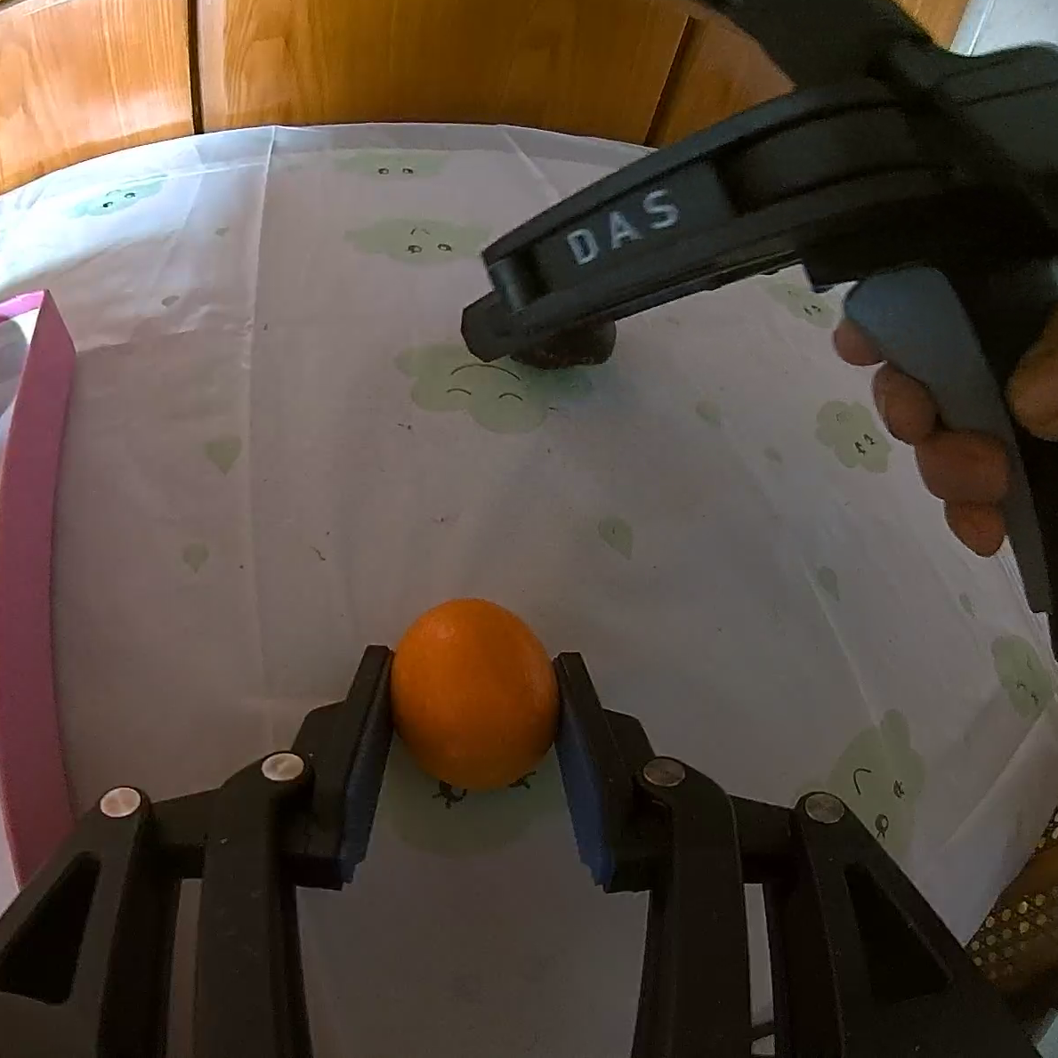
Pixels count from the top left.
For a 2 centimeters opening, is the smooth orange @ (472, 678) narrow enough? Return a boolean. false
